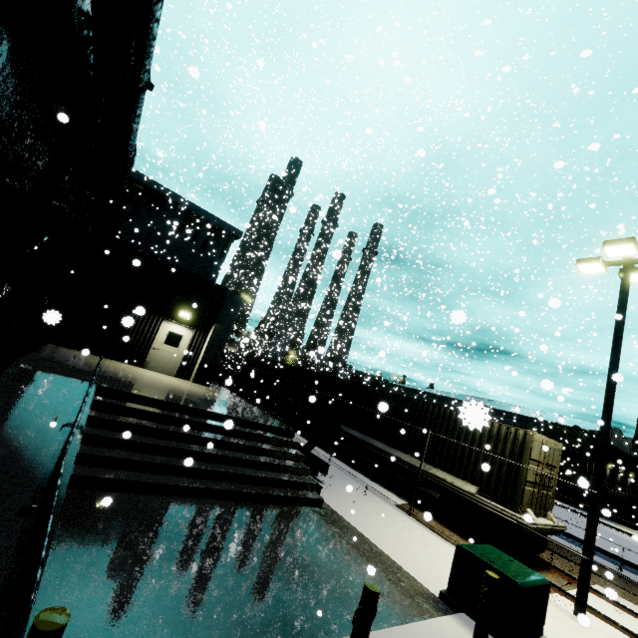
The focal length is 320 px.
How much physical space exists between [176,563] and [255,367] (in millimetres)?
24567

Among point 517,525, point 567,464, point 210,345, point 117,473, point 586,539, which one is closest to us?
point 117,473

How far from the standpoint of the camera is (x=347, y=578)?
20.4 feet

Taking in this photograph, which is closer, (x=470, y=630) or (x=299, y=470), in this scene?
(x=470, y=630)

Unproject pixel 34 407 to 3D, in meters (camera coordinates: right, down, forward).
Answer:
(-5.71, 1.77, 6.39)

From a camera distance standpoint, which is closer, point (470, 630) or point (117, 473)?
point (470, 630)

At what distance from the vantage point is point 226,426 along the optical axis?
524 cm

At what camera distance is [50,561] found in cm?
424

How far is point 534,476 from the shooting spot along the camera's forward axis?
10.7 metres

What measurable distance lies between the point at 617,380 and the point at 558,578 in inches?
369

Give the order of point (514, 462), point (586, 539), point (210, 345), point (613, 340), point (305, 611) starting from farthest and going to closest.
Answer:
1. point (210, 345)
2. point (514, 462)
3. point (613, 340)
4. point (586, 539)
5. point (305, 611)

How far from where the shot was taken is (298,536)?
7.20 m

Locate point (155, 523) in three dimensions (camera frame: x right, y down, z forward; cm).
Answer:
(-301, 376, 586)

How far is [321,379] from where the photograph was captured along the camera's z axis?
20812mm

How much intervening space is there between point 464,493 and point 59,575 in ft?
37.9

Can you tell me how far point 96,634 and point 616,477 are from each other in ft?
188

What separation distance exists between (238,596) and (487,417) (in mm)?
5098

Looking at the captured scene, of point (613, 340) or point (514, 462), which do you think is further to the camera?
point (514, 462)

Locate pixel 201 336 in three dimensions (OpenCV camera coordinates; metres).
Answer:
(-5.95, 0.89, 16.20)

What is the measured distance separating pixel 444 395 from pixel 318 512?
45.2 meters

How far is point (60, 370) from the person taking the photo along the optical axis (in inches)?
338

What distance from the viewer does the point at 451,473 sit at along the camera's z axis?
40.1ft

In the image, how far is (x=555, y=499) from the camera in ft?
112
